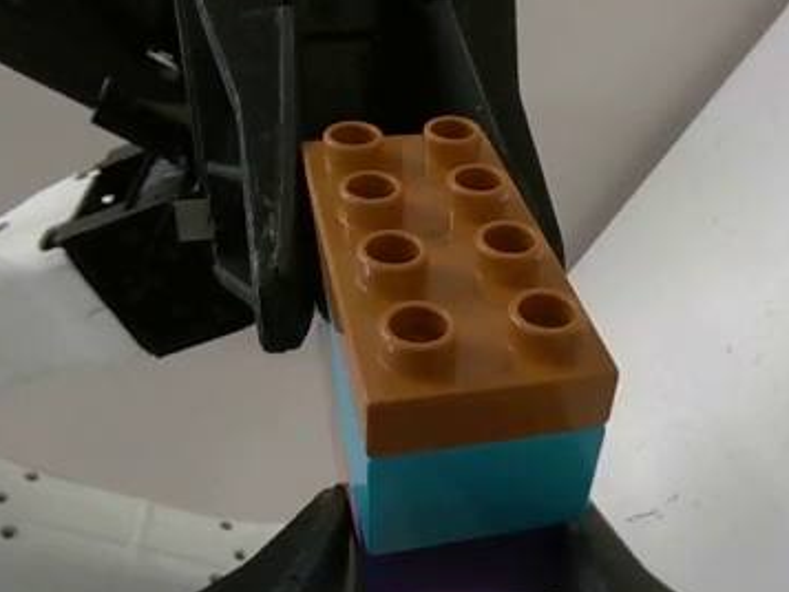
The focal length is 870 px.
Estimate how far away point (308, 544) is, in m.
0.12
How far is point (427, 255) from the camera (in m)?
0.11
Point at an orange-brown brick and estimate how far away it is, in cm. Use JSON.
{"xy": [476, 345], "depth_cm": 10.3}
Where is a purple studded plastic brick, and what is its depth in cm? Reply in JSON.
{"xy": [469, 577], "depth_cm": 12.3}
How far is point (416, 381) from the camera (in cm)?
9.8
